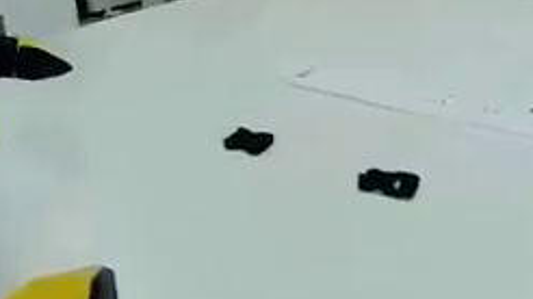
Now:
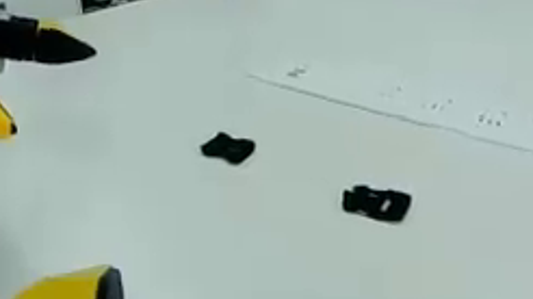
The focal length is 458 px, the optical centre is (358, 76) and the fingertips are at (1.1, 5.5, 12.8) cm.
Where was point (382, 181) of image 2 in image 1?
[392, 165]
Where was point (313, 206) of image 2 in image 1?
[330, 190]
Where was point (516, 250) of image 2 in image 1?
[518, 224]
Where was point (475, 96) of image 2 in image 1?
[475, 91]
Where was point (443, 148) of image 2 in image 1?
[448, 136]
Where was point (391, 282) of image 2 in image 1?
[398, 265]
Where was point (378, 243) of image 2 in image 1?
[388, 226]
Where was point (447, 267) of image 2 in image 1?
[456, 239]
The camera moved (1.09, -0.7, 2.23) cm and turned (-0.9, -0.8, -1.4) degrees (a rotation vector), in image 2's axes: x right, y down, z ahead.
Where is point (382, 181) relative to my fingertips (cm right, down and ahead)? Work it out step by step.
Same point in image 1: (392, 165)
Lens distortion: small
Corrected for the turn = (392, 165) rotated by (0.9, 0.8, 1.4) degrees = (396, 159)
Shift in y = 159 - 181 = -22 px
Pixels from centre = 159 - 76 = 83 px
Depth = (focal length * move down - pixels from centre * move ahead) / shift = (458 * (-0.7) - 83 * 2.23) / (-22) = (-320.6 - 185.09) / (-22) = -505.69 / (-22) = 23.0 cm
Right of the camera = (x - centre x) * depth / focal length = (382 - 358) * 23.0 / 458 = 1.2 cm
Down from the camera = (y - centre y) * depth / focal length = (181 - 76) * 23.0 / 458 = 5.3 cm
From the fingertips = (right, down, depth) - fingertips = (1.2, 5.3, 23.0) - (1.1, 5.5, 12.8) = (0.1, -0.2, 10.2) cm
Between the fingers? no
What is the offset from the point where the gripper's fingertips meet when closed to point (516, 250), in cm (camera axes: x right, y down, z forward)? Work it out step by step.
Same point in image 1: (518, 224)
Lens distortion: too large to triangulate
Estimated depth ~ 18.6 cm
Right of the camera ~ 7.1 cm
Down from the camera ~ 7.8 cm
From the fingertips = (right, down, depth) - fingertips = (7.1, 7.8, 18.6) - (1.1, 5.5, 12.8) = (6.0, 2.3, 5.8) cm
Between the fingers? no
